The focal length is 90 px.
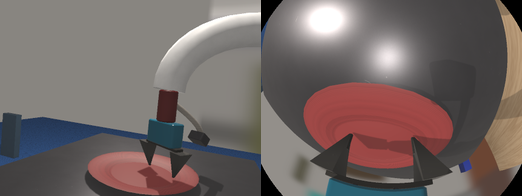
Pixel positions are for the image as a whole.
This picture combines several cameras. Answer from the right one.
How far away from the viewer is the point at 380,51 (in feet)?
0.20

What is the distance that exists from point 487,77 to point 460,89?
0.174 feet

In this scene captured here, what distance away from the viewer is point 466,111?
3.82 inches

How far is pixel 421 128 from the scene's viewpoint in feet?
0.32

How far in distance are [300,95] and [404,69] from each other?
13.8cm

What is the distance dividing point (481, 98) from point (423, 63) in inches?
4.24

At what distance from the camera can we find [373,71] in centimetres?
6.9

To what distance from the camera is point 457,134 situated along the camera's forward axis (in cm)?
13.2

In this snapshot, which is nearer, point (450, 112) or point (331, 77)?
point (331, 77)

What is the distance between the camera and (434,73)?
0.07 meters

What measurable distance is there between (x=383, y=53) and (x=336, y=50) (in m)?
0.04

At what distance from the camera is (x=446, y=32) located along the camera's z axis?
49 mm

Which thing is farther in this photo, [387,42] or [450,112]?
[450,112]

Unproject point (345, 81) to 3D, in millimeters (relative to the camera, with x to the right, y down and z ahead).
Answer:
(-42, -14, 74)

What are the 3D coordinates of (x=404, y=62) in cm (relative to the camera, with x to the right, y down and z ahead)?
(1.0, -2.7, 6.5)

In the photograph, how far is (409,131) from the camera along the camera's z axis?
0.11 metres
